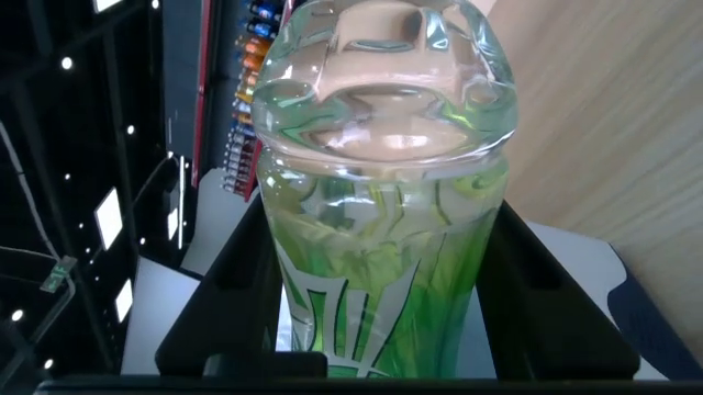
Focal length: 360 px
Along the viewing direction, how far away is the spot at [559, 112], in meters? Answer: Close to 0.26 m.
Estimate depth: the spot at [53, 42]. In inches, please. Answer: I'd say 88 in.
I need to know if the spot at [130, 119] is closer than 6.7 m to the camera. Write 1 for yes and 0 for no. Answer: 1
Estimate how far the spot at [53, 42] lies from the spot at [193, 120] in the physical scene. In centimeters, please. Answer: Just about 119 cm.
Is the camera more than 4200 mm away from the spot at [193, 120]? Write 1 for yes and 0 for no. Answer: 0
